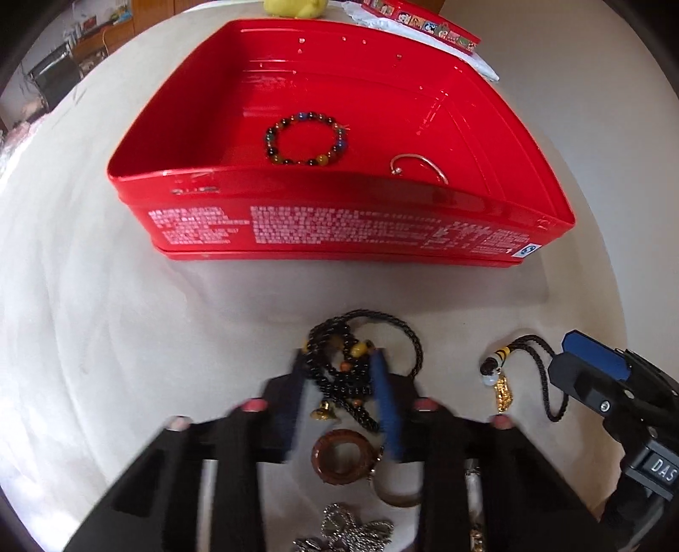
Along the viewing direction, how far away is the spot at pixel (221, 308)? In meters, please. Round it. The spot at pixel (221, 308) sits about 0.12 m away.
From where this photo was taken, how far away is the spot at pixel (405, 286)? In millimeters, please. 144 mm or so.
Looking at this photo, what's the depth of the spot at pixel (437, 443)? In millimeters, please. The spot at pixel (437, 443) sits about 61 mm away.
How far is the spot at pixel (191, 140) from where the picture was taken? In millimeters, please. About 130 mm from the camera.
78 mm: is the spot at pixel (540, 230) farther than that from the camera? Yes
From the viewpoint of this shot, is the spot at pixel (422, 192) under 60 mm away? No
